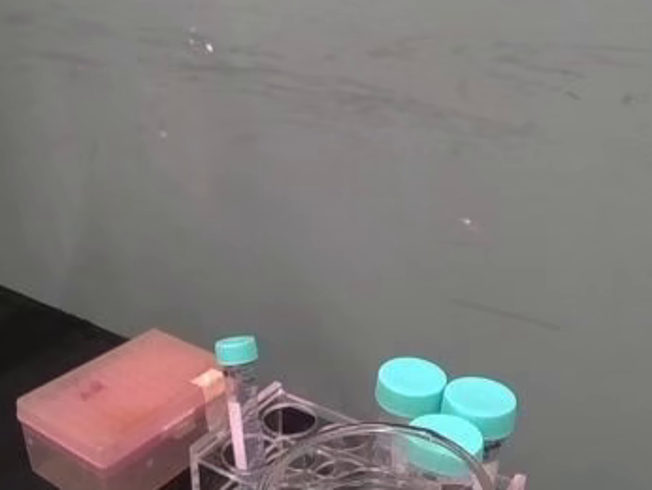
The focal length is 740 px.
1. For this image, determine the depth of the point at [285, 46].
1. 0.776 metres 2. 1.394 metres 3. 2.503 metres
1. 0.776 metres
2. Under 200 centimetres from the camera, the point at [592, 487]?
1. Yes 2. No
1. Yes
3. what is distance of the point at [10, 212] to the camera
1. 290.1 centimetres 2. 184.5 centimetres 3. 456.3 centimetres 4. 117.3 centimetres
4. 117.3 centimetres
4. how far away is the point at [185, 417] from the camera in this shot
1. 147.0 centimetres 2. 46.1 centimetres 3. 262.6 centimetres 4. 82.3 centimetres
2. 46.1 centimetres
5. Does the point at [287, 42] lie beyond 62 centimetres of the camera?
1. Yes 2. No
1. Yes
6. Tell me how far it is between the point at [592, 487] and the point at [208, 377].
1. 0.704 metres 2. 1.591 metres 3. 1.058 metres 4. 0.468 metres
4. 0.468 metres
